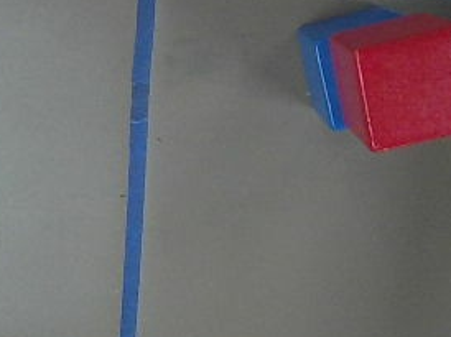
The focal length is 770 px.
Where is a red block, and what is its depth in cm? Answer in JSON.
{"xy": [402, 69], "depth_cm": 33.6}
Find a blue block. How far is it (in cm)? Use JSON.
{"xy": [315, 36], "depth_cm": 39.3}
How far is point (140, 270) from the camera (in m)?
0.468
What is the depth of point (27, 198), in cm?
45.3
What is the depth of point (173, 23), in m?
0.426
